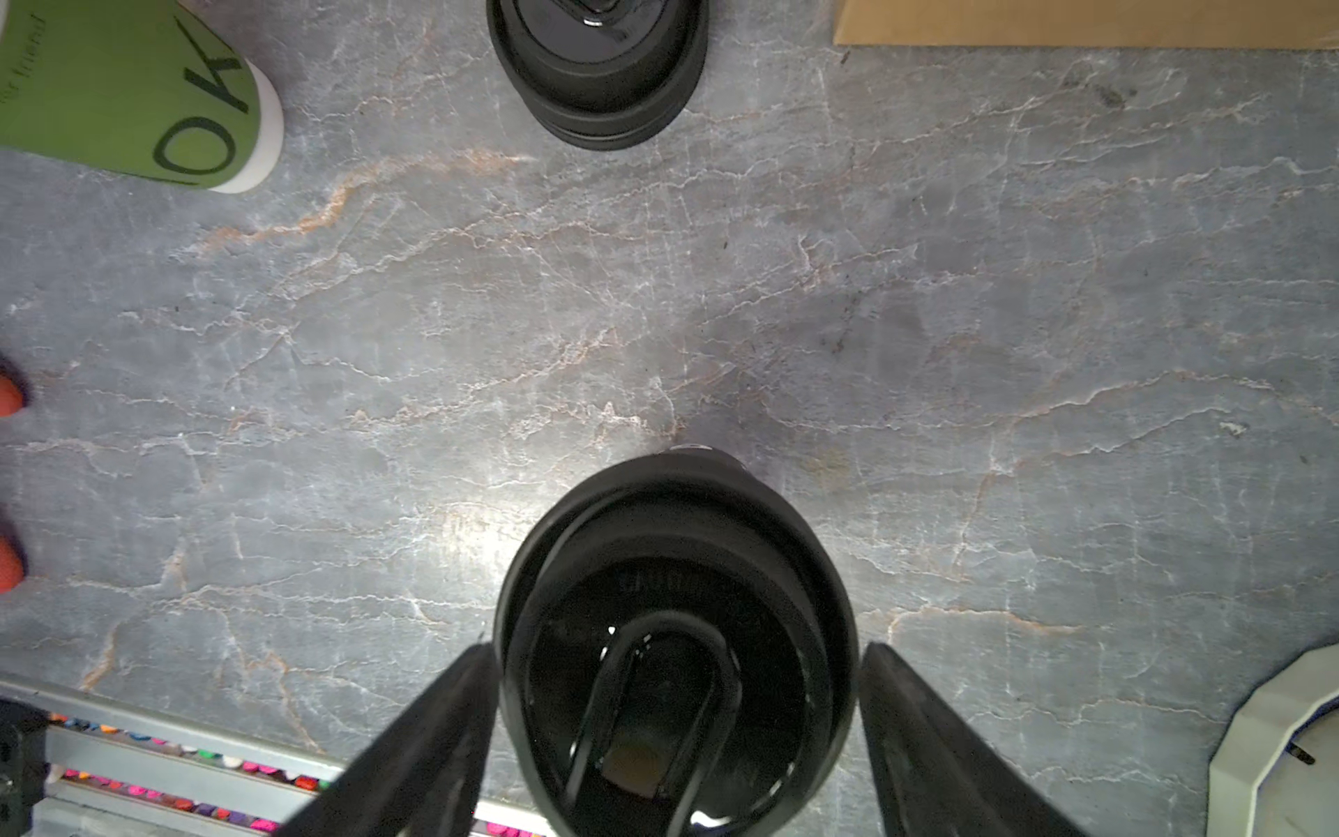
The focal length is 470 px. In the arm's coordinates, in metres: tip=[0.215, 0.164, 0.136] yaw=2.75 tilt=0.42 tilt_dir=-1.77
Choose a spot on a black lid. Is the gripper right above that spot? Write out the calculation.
Black lid: pixel (602, 62)
Going straight down, the gripper lands at: (699, 509)
Gap right in the picture ≈ -0.036 m
Gap up in the picture ≈ 0.167 m
Picture right, in the arm's axes = (cos(yaw), sin(yaw)) = (cos(2.75), sin(2.75)) = (-0.924, 0.382)
Picture up, in the arm's axes = (-sin(yaw), cos(yaw)) = (-0.382, -0.924)
Move = gap right × picture right + gap up × picture up = -0.036 × (-0.924, 0.382) + 0.167 × (-0.382, -0.924) = (-0.031, -0.168) m
New position = tip + move = (0.215, 0.164) + (-0.031, -0.168) = (0.184, -0.004) m
Length of the move = √((-0.031)² + (-0.168)²) = 0.171 m
Lined up (within 0.02 m)? 0.171 ≥ 0.02, so no
